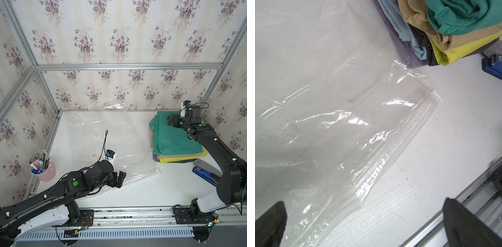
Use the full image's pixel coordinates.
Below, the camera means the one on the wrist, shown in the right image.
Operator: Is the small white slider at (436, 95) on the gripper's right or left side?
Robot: Right.
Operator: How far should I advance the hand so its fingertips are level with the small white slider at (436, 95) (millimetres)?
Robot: 274 mm.
